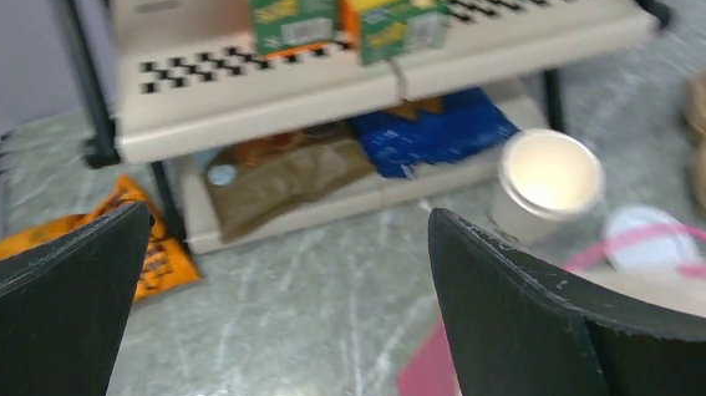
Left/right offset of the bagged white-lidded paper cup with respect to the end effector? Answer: Right: 23.8 cm
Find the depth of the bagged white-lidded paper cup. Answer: Approximately 46.7 cm
